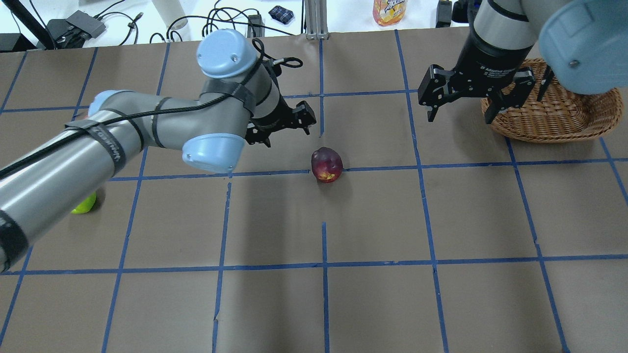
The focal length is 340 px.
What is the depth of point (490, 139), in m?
0.897
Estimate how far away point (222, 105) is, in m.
0.464
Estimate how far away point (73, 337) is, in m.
0.747
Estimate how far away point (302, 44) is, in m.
1.058
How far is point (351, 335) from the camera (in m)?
0.721
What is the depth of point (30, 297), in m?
0.793
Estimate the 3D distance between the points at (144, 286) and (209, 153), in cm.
50.8
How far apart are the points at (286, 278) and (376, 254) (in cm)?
21.1
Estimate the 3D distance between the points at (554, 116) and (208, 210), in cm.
92.9
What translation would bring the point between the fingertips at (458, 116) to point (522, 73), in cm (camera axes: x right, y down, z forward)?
4.8, -4.4, -9.4
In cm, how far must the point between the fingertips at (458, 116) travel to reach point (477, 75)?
13.3
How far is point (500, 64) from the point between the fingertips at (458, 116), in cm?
15.7
